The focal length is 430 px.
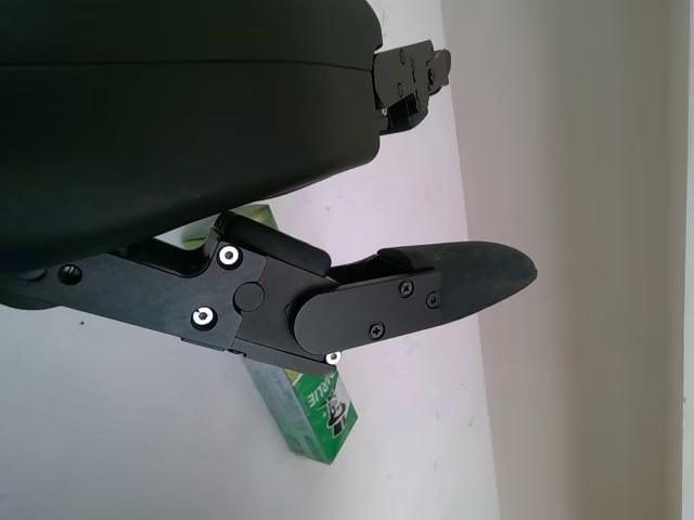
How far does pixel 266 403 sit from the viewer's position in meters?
0.13

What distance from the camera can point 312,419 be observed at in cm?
12.0

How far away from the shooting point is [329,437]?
0.12 meters

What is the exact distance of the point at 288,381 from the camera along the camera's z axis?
113 mm
